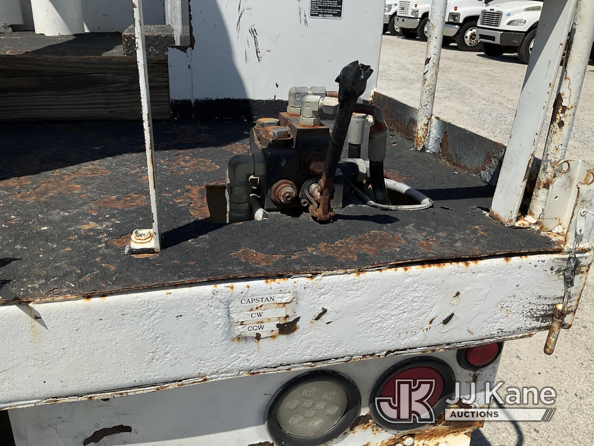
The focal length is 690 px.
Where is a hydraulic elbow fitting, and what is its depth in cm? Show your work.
Pixel: (242, 183)
Edges: (233, 222), (249, 154)
Size in the image = sqrt((249 - 233)^2 + (222 - 154)^2) = 70 px
Real size ≈ 10.5 cm
Depth = focal length * real size / size in the image = 690 * 10.5 / 70 = 103.5 cm
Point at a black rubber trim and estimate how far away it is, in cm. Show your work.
Pixel: (406, 366)
Edges: (371, 414), (450, 368)
Size in the image = sqrt((450 - 371)^2 + (414 - 368)^2) = 91 px
Real size ≈ 13.9 cm
Depth = focal length * real size / size in the image = 690 * 13.9 / 91 = 105.4 cm
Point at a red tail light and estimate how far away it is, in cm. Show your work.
Pixel: (411, 393)
Edges: (372, 417), (451, 369)
Size in the image = sqrt((451 - 372)^2 + (417 - 369)^2) = 92 px
Real size ≈ 14.0 cm
Depth = focal length * real size / size in the image = 690 * 14.0 / 92 = 105.0 cm
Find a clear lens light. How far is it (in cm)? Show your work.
Pixel: (312, 408)
Edges: (278, 424), (345, 392)
Size in the image = sqrt((345 - 278)^2 + (424 - 392)^2) = 74 px
Real size ≈ 10.9 cm
Depth = focal length * real size / size in the image = 690 * 10.9 / 74 = 101.6 cm
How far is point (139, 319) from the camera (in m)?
0.836
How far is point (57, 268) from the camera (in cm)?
87.2
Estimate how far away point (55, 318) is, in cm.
81.5
